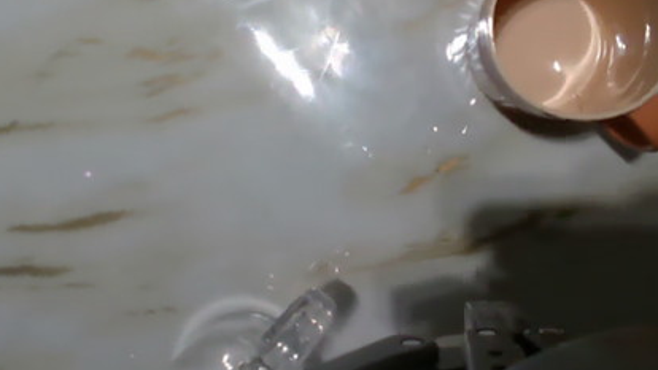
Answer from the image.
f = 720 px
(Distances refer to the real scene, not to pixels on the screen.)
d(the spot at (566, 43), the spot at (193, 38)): 21.3cm
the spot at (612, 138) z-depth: 40.4cm
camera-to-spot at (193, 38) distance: 41.7cm
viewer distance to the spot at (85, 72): 42.4cm
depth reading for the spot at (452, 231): 41.5cm
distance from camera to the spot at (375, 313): 42.3cm
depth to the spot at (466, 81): 40.7cm
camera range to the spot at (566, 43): 39.5cm
